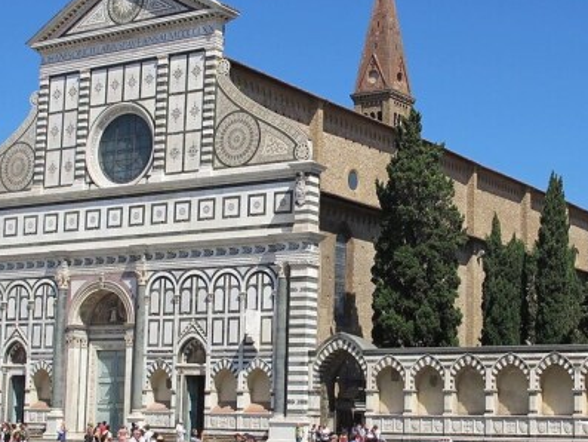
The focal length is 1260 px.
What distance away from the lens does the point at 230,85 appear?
164ft

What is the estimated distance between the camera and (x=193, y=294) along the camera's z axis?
1956 inches

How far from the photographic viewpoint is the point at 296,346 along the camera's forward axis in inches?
1825

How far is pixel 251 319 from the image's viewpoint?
157ft

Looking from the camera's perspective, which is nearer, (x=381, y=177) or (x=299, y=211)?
(x=299, y=211)

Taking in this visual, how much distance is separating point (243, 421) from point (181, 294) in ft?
19.4

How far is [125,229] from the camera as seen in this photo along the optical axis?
51869mm

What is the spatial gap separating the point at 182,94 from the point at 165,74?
1.26 m

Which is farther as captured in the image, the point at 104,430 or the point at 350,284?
the point at 350,284

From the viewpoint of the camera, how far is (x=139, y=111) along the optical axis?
52.6 metres

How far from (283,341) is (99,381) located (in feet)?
32.4

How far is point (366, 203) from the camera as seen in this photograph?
177ft

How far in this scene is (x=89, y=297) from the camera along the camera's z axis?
172ft

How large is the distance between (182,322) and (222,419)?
4343 millimetres

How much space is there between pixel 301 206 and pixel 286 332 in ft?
15.5

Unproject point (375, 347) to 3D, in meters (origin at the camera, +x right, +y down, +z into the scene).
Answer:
(3.01, 4.69, 46.38)

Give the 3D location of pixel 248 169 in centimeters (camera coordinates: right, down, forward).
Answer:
(-178, -198, 4880)

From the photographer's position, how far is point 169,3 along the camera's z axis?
52000mm

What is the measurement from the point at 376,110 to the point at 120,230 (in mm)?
30397

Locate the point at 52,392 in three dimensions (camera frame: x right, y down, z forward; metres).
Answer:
(-9.94, 7.05, 52.30)
